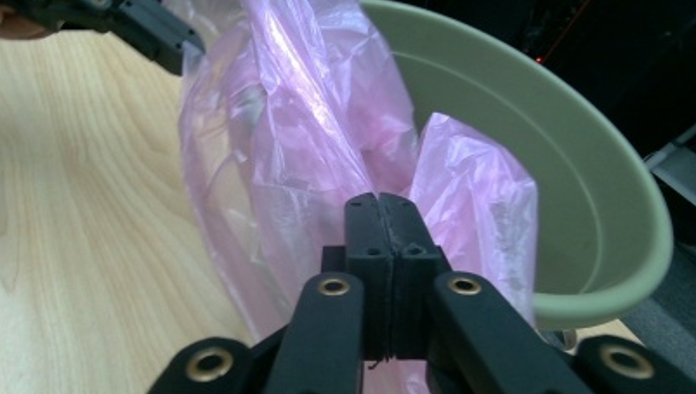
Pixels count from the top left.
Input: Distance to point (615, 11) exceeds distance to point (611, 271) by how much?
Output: Around 1302 millimeters, I think.
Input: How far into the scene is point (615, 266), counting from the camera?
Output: Looks like 172 millimeters.
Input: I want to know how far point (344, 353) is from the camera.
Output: Approximately 54 millimeters.
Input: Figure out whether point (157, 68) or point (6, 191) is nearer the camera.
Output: The nearer one is point (6, 191).
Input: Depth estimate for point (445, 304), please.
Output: Point (445, 304) sits about 65 millimeters away.
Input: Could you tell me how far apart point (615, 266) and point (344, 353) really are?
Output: roughly 171 millimeters
